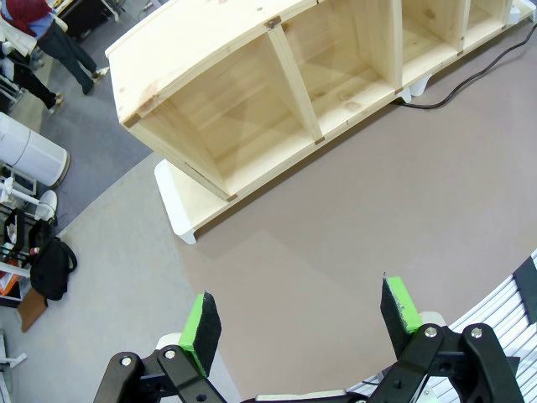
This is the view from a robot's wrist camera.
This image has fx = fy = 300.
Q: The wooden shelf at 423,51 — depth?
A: 51.2 centimeters.
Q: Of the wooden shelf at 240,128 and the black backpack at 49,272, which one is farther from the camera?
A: The black backpack.
